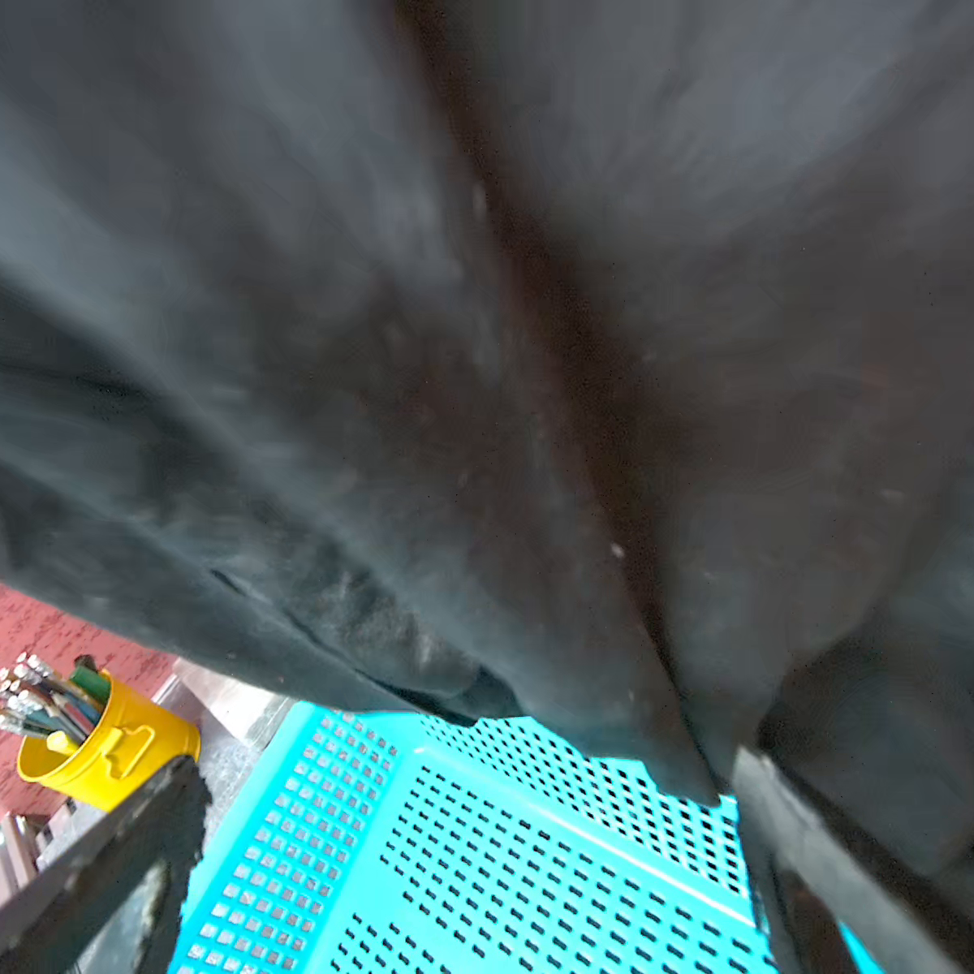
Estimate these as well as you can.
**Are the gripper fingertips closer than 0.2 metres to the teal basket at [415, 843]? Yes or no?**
no

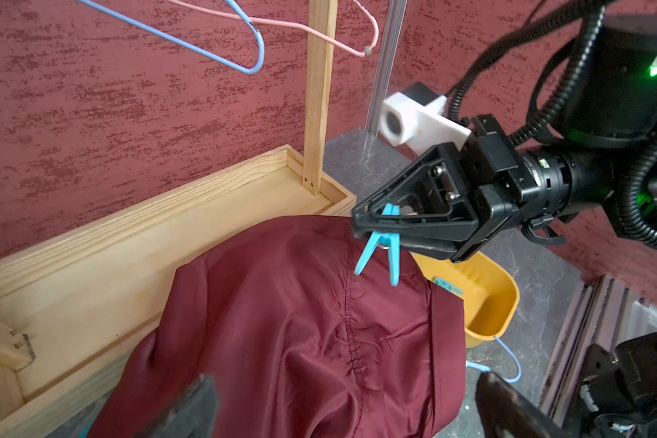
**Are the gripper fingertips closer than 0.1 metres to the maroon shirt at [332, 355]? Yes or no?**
no

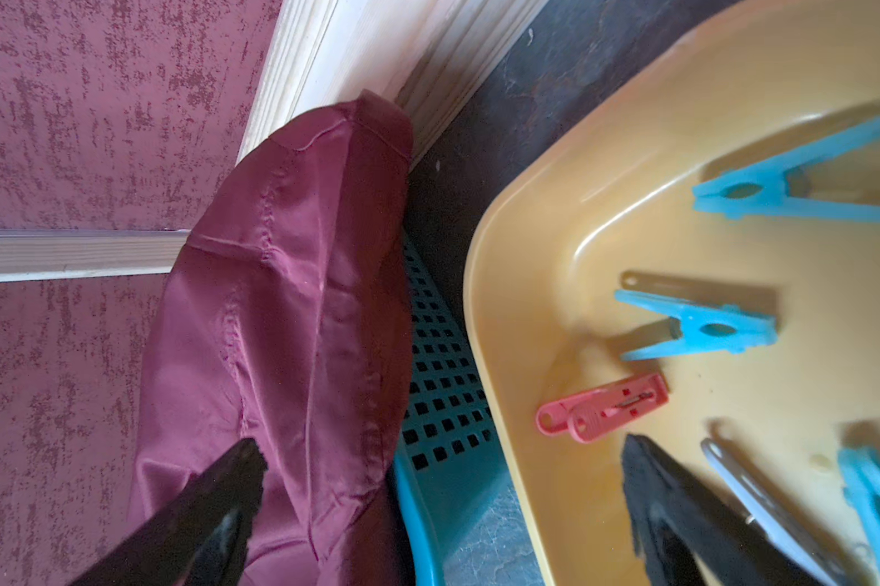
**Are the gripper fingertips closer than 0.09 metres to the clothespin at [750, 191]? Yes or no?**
no

